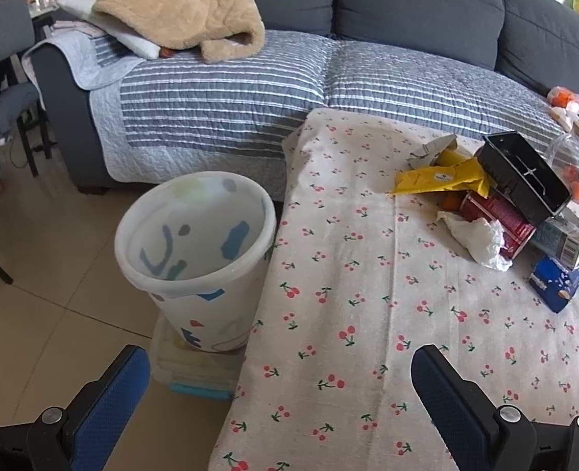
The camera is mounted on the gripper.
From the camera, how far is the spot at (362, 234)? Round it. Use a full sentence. Measured from the camera, the spot at (362, 234) is 31 cm away.
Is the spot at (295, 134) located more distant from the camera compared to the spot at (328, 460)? yes
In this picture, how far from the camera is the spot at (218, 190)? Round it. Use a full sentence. The camera is separated from the spot at (218, 190) by 41 cm.
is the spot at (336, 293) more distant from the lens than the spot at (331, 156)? no
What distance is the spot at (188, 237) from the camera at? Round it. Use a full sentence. Relative to the camera, the spot at (188, 237) sits at a depth of 45 cm.
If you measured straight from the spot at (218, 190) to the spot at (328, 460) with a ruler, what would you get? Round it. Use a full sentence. The estimated distance from the spot at (328, 460) to the spot at (218, 190) is 34 cm.
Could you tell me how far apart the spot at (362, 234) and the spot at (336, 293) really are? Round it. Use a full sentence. The 3D distance between the spot at (362, 234) and the spot at (336, 293) comes to 8 cm.
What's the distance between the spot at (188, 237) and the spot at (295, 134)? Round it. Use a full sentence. The segment joining the spot at (188, 237) and the spot at (295, 134) has a length of 27 cm.
